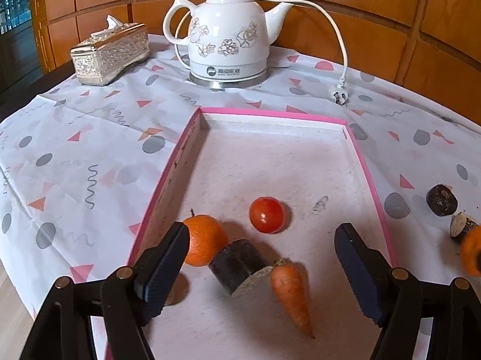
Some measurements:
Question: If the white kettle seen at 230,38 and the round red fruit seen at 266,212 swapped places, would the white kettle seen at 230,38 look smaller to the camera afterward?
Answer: no

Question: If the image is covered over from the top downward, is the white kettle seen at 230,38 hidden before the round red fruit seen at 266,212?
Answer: yes

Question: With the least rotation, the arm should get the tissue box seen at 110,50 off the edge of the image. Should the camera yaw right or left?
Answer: right

